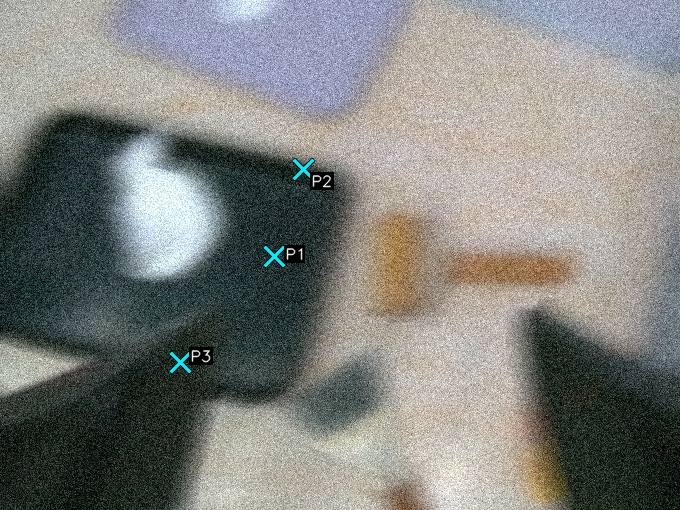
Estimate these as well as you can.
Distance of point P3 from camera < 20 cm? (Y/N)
Y

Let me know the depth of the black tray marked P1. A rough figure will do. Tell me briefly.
I'd say 52 cm.

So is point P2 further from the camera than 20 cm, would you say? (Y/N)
Y

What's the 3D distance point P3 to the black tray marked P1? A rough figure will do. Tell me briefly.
Looks like 40 cm.

